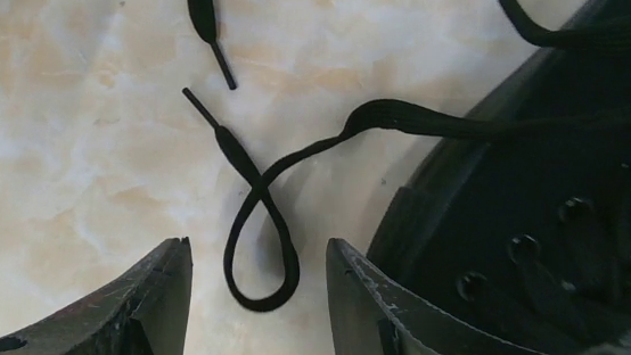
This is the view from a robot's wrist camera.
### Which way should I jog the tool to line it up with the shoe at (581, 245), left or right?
right

